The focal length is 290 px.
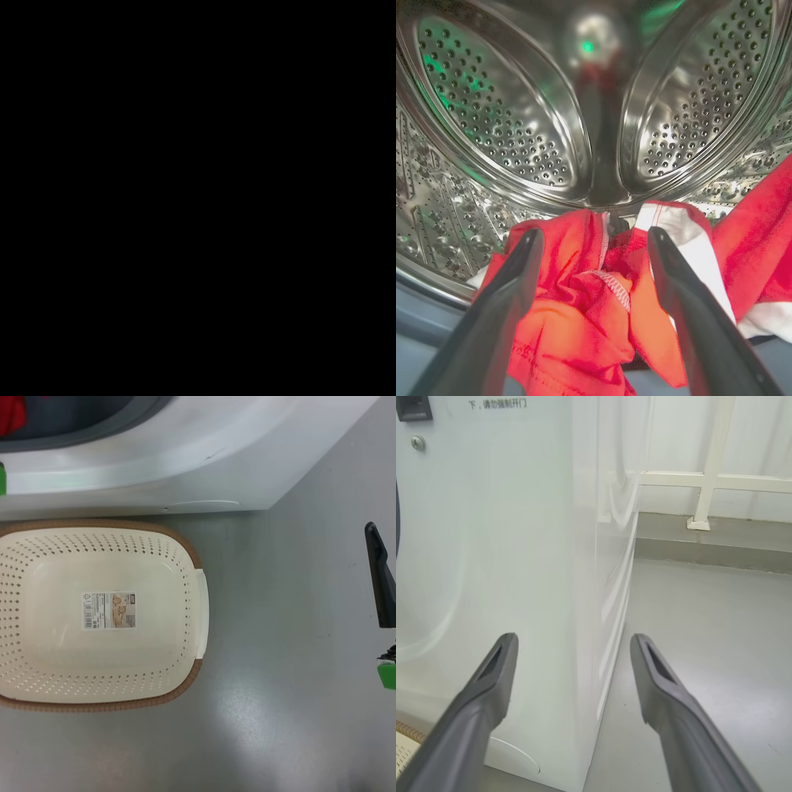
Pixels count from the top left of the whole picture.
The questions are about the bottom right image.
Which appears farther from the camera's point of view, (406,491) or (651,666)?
(406,491)

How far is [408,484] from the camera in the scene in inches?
7.32

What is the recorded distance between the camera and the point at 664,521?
1.15m

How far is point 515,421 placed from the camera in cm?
13.4

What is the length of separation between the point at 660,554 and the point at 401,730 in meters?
0.93

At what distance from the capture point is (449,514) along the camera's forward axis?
190 mm

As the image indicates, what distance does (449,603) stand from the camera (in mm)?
233

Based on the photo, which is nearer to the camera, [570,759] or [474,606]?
[474,606]

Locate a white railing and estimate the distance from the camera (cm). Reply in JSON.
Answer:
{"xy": [714, 480], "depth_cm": 101.6}

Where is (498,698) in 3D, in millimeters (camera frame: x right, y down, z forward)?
(-28, 31, 79)

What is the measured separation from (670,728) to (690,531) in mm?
1088

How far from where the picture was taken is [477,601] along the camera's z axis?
0.20m

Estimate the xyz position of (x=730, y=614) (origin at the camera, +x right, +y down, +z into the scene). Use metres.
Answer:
(0.377, 0.057, 0.826)

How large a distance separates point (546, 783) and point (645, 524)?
0.94 metres

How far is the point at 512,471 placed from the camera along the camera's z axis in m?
0.15

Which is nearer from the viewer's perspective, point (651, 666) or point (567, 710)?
point (651, 666)

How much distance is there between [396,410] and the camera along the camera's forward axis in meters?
0.16

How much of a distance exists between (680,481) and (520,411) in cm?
103.5
